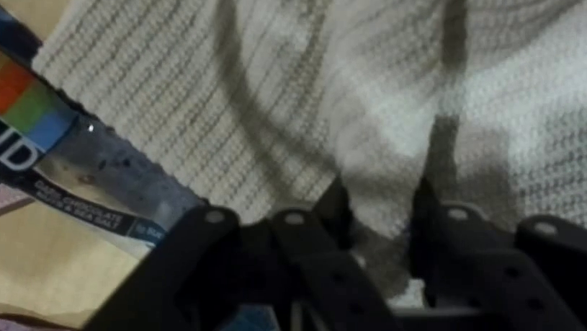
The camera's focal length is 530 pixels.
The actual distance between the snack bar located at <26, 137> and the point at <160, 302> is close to 4.6 inches.
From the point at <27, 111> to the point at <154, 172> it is 1.9 inches.
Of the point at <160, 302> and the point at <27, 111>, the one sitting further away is the point at <27, 111>.
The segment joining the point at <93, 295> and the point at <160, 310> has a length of 5.9 inches.
